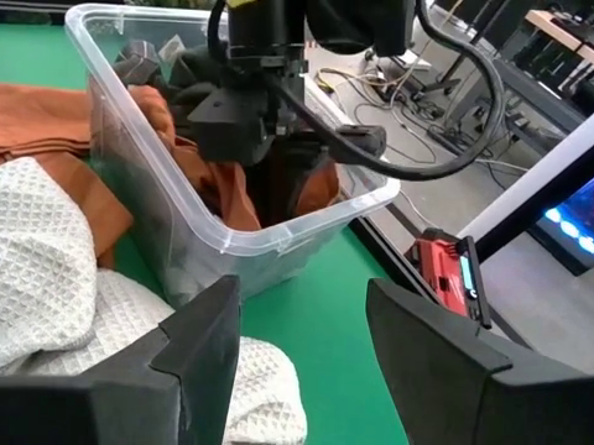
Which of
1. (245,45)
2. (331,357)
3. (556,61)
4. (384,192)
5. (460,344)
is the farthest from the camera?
(556,61)

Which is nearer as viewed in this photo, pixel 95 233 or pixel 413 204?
pixel 95 233

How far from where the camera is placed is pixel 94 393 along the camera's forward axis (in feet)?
0.117

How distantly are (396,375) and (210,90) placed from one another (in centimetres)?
26.5

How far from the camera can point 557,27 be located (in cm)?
235.3

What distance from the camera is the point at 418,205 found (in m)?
2.115

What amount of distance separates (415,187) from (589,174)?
85.6 centimetres

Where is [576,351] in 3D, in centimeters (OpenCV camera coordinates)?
(126.7, 58.8, 187.6)

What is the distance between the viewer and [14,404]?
0.111 feet

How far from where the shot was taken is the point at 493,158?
9.164 feet

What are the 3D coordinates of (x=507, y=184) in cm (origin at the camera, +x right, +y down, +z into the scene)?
(137.1, -24.7, 267.3)

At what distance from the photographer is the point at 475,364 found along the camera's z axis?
0.062m

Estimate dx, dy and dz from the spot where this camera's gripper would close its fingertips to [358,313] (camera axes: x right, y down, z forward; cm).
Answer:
(5.9, 7.6, 30.9)

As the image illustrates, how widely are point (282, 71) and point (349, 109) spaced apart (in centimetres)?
232.7

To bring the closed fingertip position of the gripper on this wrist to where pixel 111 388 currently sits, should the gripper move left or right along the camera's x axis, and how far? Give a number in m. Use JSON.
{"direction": "left", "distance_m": 0.022}

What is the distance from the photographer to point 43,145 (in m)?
0.342

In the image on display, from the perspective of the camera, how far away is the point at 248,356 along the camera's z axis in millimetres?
285

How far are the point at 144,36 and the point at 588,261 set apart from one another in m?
2.595

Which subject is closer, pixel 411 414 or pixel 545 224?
pixel 411 414

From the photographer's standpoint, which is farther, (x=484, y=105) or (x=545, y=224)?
(x=484, y=105)

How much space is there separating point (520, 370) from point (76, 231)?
28.1cm

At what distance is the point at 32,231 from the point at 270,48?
20.7cm

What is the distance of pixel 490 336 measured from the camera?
7.2 cm

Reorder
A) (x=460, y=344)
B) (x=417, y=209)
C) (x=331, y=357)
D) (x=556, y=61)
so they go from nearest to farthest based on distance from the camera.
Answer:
(x=460, y=344), (x=331, y=357), (x=417, y=209), (x=556, y=61)

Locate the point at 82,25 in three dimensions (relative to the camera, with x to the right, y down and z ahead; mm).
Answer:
(-151, -139, 268)

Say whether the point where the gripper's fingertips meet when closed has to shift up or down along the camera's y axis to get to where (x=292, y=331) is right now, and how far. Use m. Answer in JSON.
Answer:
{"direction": "down", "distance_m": 0.083}

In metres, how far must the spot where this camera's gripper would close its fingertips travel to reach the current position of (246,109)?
0.176
